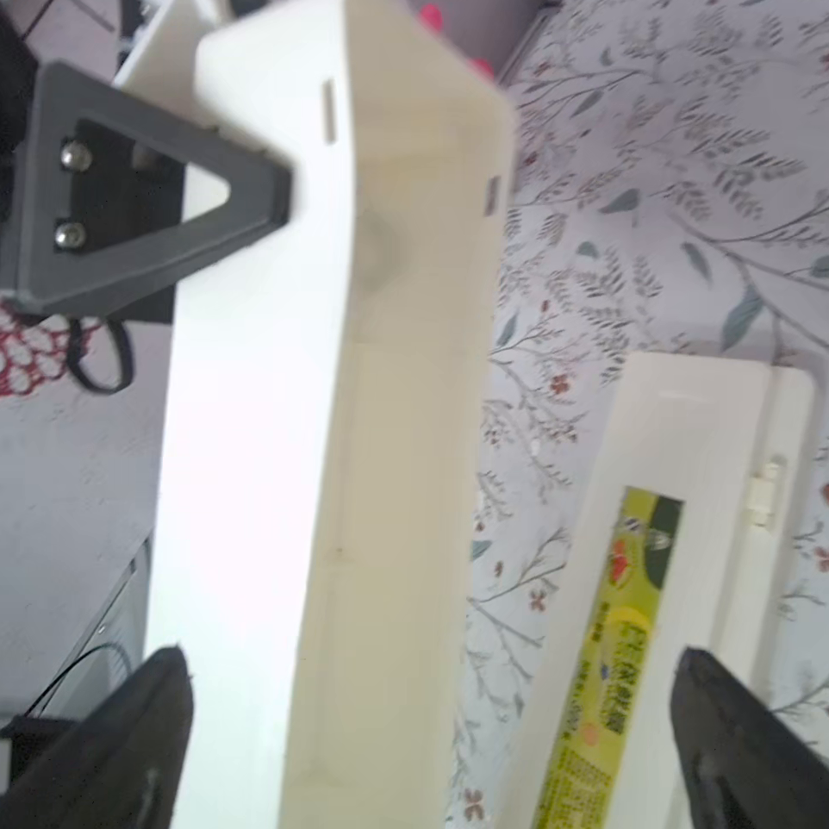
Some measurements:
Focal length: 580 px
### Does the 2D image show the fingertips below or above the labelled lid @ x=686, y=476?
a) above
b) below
b)

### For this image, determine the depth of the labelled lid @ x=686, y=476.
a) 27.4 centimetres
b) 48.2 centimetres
a)

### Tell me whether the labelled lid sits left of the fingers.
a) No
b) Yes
a)

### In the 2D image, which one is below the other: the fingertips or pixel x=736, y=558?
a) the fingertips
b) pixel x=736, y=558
a)

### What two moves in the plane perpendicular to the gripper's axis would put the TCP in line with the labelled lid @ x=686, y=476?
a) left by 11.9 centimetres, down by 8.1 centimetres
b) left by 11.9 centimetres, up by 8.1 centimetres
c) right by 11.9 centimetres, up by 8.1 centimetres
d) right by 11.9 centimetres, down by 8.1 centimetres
d)

